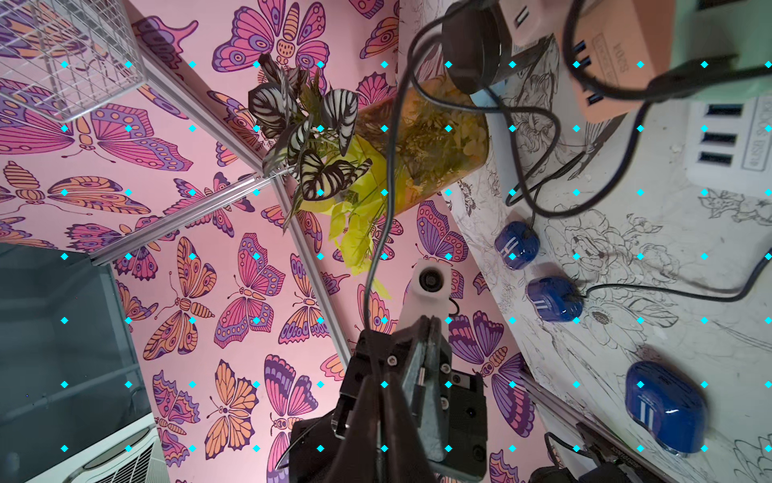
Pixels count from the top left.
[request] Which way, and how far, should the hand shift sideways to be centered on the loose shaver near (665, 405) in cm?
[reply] right: 24.5 centimetres
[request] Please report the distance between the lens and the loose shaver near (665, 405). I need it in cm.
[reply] around 23.3 centimetres
